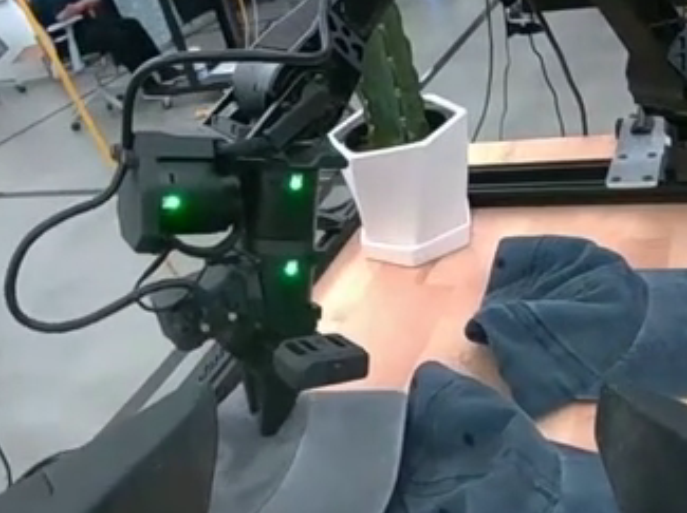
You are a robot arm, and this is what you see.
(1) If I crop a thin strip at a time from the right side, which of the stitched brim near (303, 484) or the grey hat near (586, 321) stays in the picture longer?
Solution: the stitched brim
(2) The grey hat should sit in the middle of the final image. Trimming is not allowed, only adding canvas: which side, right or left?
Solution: right
